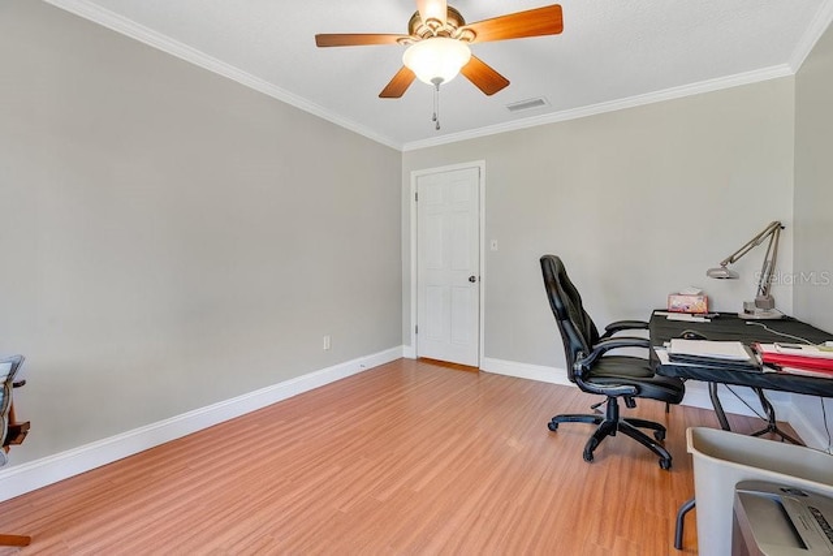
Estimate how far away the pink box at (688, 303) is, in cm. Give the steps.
Endpoints: (667, 303), (708, 303)
Actual size ≈ 29.9 cm
Size in the image = 708 - 667 = 41 px
Focal length ≈ 390 px
Distance from the camera = focal length * actual size / size in the image = 390 * 29.9 / 41 = 284.4 cm
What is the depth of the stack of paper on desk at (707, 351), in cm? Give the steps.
Endpoints: (666, 347), (756, 357)
Actual size ≈ 34.1 cm
Size in the image = sqrt((756 - 666)^2 + (357 - 347)^2) = 91 px
Distance from the camera = focal length * actual size / size in the image = 390 * 34.1 / 91 = 146.1 cm
